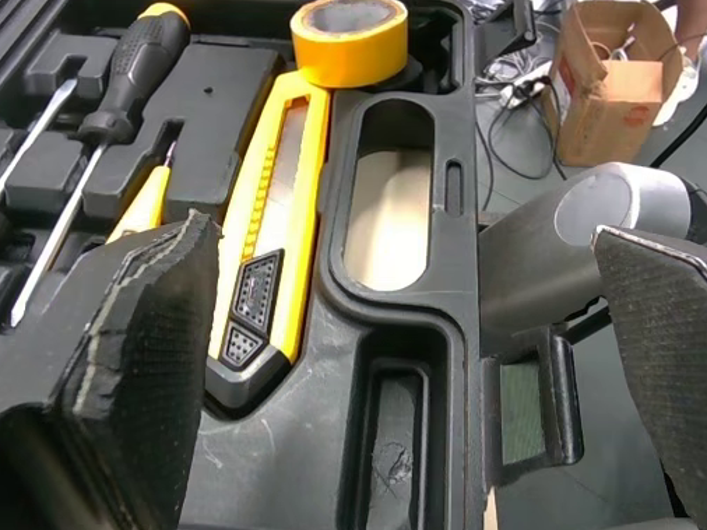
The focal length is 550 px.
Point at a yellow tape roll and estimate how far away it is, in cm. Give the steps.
Location: (350, 58)
Endpoints: (294, 41), (407, 41)
Size in the image = 407 - 294 = 113 px
Actual size ~ 4.5 cm
Distance from the camera = focal length * actual size / size in the image = 550 * 4.5 / 113 = 21.9 cm
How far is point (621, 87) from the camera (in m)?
1.012
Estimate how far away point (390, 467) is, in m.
0.156
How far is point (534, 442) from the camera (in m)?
0.133
